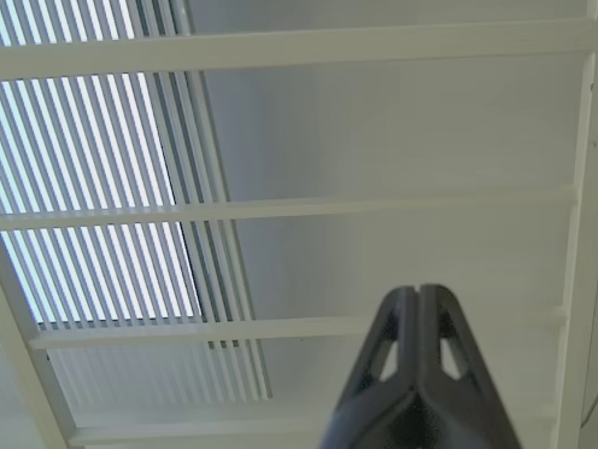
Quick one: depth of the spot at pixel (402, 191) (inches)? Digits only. 40.4
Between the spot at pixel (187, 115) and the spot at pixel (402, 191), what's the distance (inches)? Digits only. 14.8
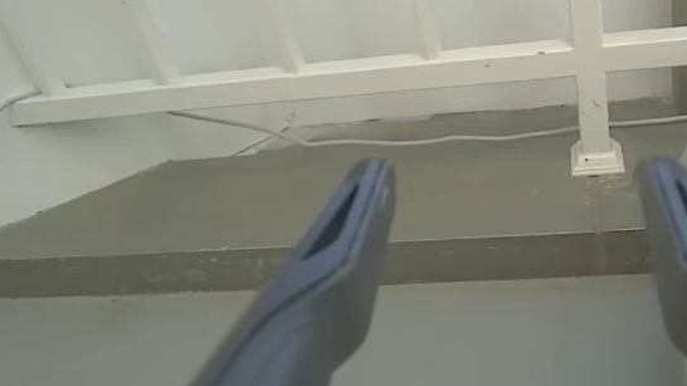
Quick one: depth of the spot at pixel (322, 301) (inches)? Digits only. 3.3
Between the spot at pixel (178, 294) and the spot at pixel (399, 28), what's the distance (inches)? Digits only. 20.8
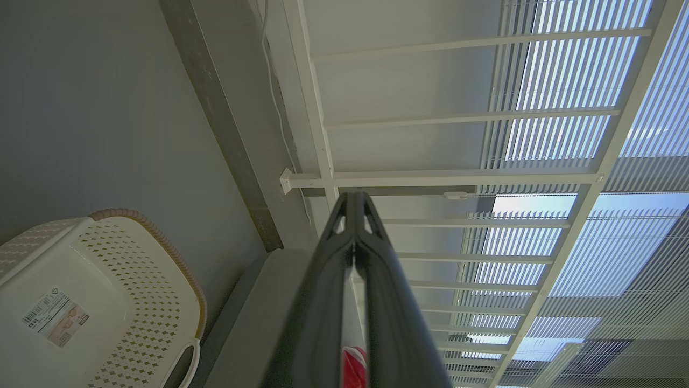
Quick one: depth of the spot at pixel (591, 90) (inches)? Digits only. 31.8
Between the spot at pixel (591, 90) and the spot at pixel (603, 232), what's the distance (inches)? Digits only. 24.9
